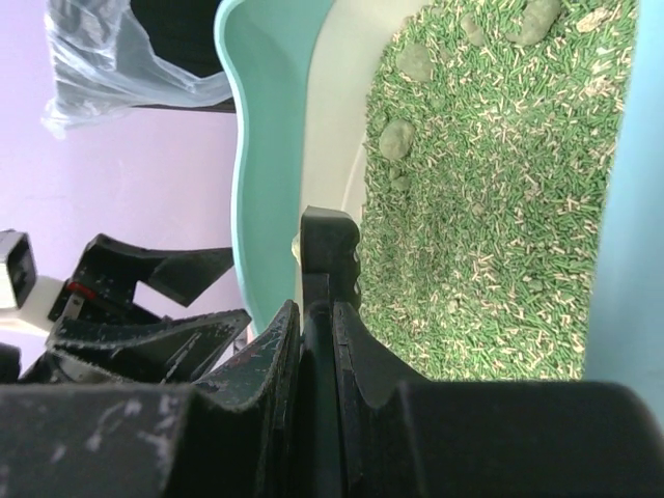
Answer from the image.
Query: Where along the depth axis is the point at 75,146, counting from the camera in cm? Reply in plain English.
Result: About 63.8 cm from the camera.
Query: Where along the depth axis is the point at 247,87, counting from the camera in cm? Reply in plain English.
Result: About 29.2 cm from the camera.
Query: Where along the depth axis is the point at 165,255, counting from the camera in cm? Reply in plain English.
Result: About 36.0 cm from the camera.
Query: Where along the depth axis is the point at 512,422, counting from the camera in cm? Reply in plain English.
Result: About 3.2 cm from the camera.
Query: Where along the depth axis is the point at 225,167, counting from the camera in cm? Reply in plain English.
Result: About 76.7 cm from the camera.
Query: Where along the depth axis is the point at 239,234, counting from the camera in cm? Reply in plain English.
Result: About 30.8 cm from the camera.
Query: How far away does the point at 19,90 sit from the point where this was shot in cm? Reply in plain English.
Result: The camera is 59.4 cm from the point at 19,90.
